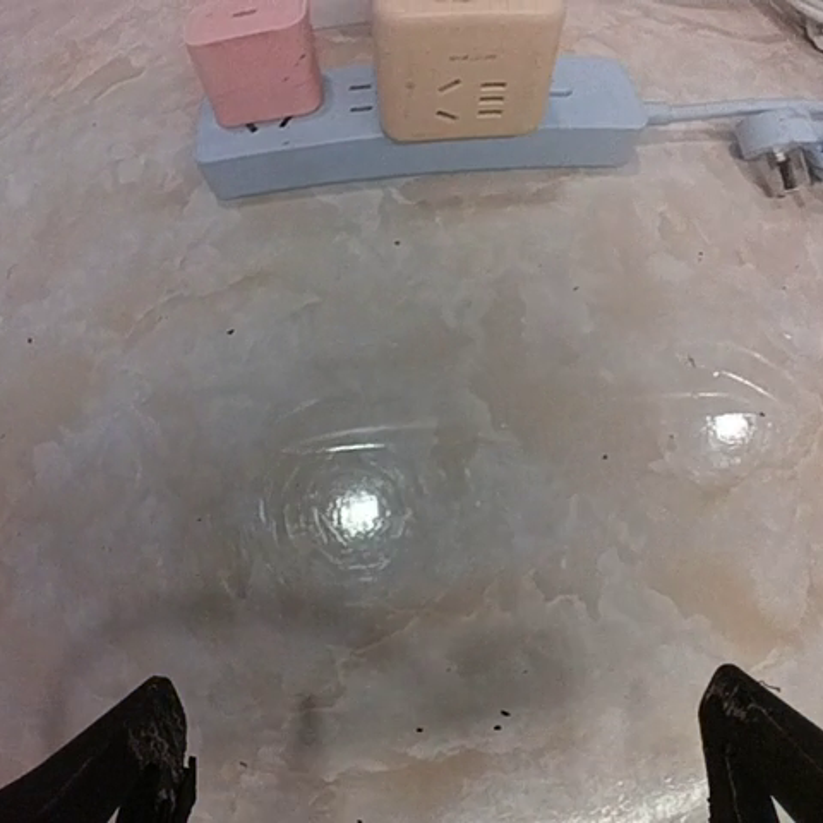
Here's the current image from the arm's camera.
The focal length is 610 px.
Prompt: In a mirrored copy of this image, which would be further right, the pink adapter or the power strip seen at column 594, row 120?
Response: the pink adapter

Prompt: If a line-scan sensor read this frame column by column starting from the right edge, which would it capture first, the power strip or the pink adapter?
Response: the power strip

